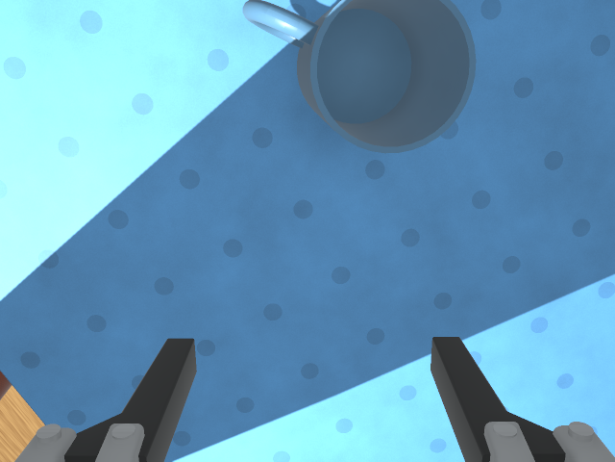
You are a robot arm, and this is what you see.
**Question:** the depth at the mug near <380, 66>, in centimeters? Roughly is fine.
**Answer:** That's 36cm.

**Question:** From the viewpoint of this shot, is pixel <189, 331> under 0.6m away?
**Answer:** yes

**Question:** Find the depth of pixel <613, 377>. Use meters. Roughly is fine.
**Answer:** Its depth is about 0.44m.

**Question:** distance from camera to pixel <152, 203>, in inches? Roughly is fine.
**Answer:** About 15in.

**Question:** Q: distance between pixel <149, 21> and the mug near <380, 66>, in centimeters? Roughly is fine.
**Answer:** It's about 14cm.

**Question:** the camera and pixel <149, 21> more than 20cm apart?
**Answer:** yes

